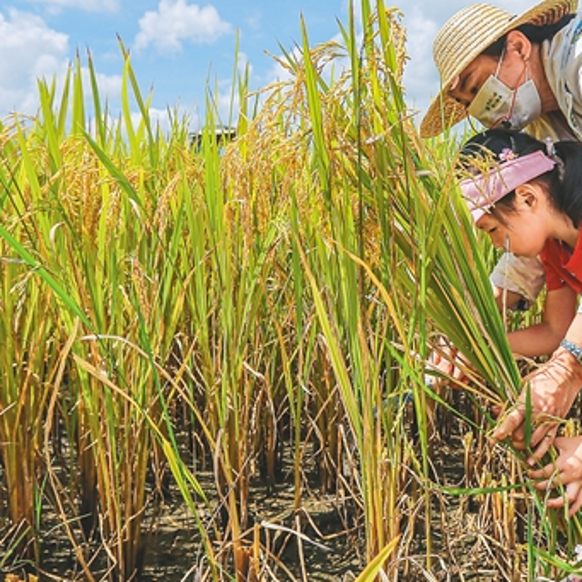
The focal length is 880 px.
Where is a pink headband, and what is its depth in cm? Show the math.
Position in the image: (502, 180)
Edge pixels: (466, 200), (547, 154)
Apparent size = √((547 − 466)² + (200 − 154)²) = 93 px
Physical size ≈ 15.4 cm
Depth = focal length × physical size ÷ apparent size = 880 × 15.4 ÷ 93 = 145.7 cm
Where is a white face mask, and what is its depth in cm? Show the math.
Position in the image: (506, 101)
Edge pixels: (470, 104), (540, 98)
Apparent size = √((540 − 470)² + (104 − 98)²) = 70 px
Physical size ≈ 12.4 cm
Depth = focal length × physical size ÷ apparent size = 880 × 12.4 ÷ 70 = 155.9 cm
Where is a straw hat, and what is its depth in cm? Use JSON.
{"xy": [473, 45], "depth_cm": 149.8}
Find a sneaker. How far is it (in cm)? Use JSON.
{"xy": [579, 581], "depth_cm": 143.4}
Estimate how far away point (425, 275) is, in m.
1.283
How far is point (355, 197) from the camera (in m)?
1.348
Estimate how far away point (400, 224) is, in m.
1.291
